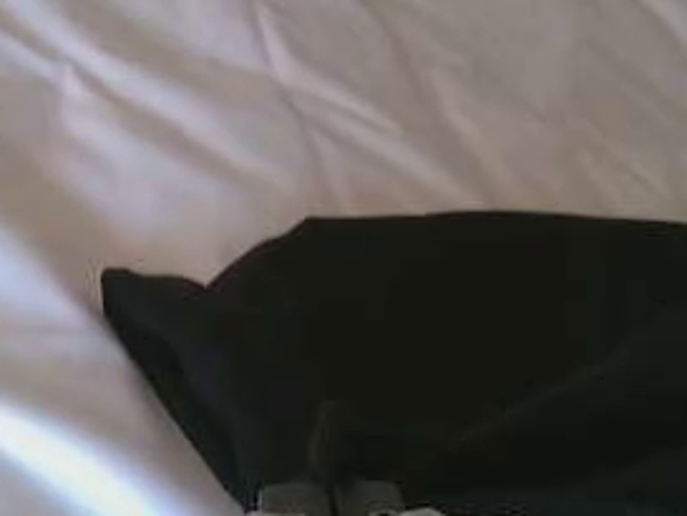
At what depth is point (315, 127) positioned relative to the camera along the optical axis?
19.24 inches

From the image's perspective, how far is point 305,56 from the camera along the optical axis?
56.1cm

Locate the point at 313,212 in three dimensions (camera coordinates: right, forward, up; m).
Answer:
(-0.014, 0.433, 0.019)

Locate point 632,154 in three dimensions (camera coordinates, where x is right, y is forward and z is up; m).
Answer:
(0.175, 0.617, 0.062)

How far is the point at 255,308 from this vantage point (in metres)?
0.361

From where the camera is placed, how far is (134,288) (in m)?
0.351

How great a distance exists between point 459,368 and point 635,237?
0.148 m

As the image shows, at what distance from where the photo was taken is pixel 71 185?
16.47 inches

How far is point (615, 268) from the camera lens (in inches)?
17.86

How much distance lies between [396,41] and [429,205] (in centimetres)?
20.1

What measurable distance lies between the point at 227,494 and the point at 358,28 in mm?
382

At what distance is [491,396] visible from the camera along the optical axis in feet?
1.210

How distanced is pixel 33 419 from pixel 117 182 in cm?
13.6

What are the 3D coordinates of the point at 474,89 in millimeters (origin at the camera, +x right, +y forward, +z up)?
(80, 620, 103)

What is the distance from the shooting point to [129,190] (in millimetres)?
422

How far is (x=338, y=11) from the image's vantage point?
0.633m

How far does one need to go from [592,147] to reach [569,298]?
201mm

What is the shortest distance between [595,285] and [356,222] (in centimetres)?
10.8
